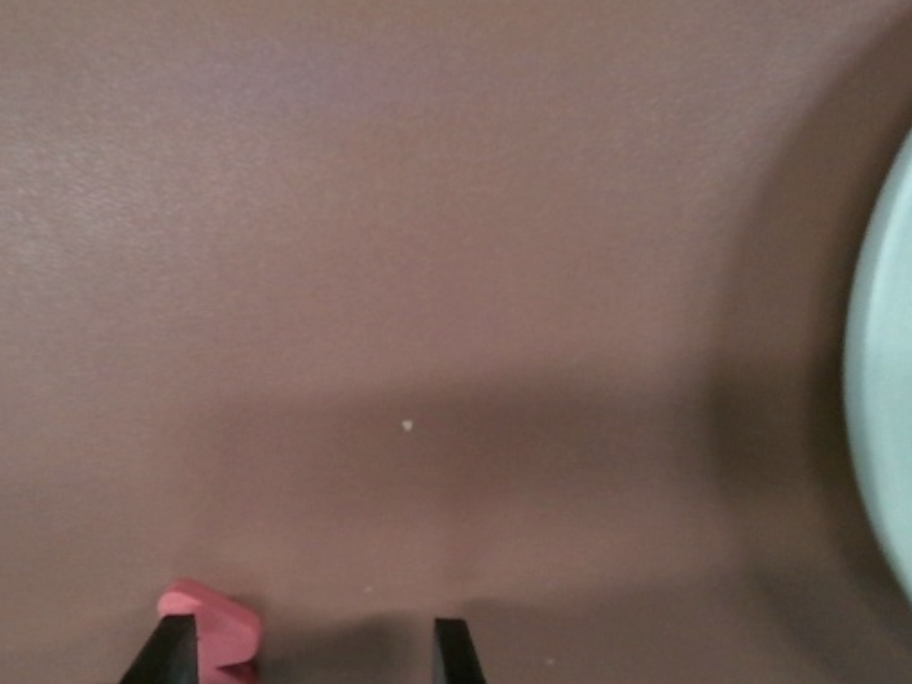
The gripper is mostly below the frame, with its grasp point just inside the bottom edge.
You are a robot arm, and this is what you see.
Prompt: fingers to the green plate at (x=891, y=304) how far
1: 0.52 metres 2: 0.15 metres 3: 0.08 metres 4: 0.27 metres
Response: 2: 0.15 metres

